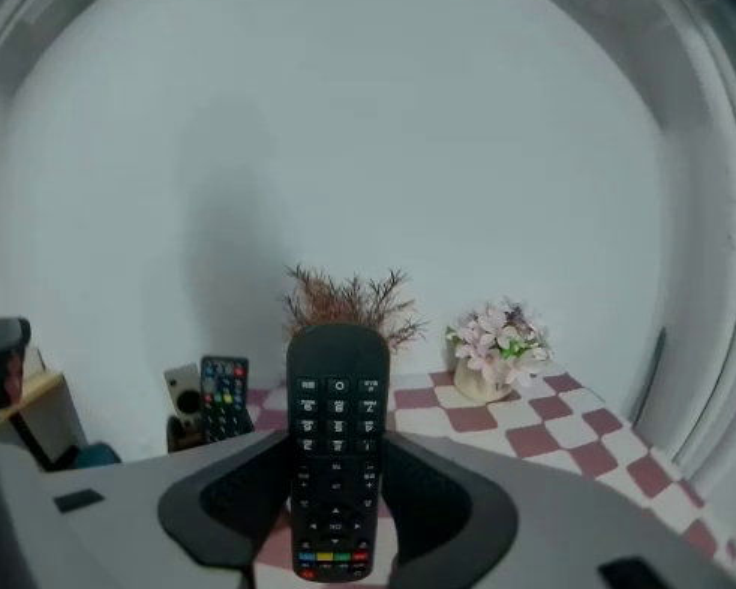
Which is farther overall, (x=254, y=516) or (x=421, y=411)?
(x=421, y=411)

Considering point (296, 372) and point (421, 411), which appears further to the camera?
point (421, 411)

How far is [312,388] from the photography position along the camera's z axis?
3.76 inches

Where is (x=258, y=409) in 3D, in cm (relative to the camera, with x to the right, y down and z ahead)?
(-21.9, 23.3, 38.8)

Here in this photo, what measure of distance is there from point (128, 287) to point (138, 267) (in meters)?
0.079

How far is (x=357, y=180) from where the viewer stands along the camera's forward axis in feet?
1.387

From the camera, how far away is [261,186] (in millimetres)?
411

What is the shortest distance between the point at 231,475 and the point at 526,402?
0.523 meters

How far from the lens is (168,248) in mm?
417

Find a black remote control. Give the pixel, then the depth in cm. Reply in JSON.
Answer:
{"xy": [336, 465], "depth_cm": 9.0}

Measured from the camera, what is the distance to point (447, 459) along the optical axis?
0.221 ft

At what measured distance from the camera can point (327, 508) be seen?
0.275ft

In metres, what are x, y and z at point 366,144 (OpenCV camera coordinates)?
(0.004, -0.292, 0.410)

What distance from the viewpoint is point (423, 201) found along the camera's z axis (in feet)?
1.433

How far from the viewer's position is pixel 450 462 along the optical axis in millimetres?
65

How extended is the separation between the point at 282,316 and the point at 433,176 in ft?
1.395

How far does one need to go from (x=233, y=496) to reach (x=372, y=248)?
0.434 meters

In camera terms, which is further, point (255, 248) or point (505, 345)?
point (255, 248)
